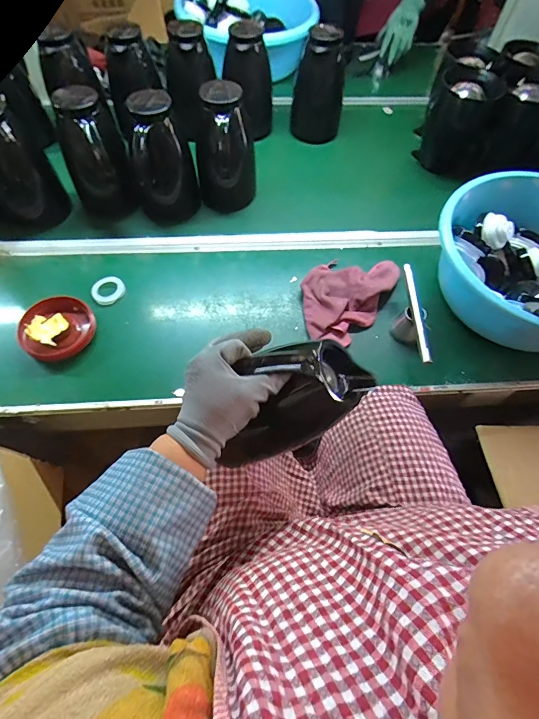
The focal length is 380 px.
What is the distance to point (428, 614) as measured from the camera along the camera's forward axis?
0.19m

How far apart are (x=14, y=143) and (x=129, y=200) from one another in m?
0.21

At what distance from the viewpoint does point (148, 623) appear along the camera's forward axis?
287mm

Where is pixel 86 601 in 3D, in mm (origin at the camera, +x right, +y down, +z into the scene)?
(-126, 166, 261)

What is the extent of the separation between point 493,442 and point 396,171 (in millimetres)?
705

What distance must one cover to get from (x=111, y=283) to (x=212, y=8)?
0.89 metres

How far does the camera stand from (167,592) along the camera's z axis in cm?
29.8

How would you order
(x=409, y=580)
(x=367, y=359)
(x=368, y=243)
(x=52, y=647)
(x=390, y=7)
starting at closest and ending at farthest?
1. (x=409, y=580)
2. (x=52, y=647)
3. (x=367, y=359)
4. (x=368, y=243)
5. (x=390, y=7)

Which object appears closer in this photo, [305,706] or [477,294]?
[305,706]

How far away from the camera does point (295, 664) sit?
194mm

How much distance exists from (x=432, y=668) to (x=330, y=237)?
0.79 meters

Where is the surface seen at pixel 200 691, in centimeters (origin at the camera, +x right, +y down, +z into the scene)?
(-3.0, 14.6, 16.7)

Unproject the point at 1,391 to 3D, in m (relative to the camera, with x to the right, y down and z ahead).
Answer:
(-0.450, 0.054, 0.638)

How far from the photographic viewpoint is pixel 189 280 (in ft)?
2.46

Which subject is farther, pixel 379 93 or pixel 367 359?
pixel 379 93

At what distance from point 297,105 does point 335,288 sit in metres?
0.54

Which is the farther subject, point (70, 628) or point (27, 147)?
point (27, 147)

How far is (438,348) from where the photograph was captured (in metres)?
0.74

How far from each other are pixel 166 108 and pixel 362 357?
1.866ft

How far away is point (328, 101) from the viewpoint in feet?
3.01

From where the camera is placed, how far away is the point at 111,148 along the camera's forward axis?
70.8 centimetres

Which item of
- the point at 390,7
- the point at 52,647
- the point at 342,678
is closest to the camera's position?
the point at 342,678

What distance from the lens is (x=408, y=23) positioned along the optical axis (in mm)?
1012
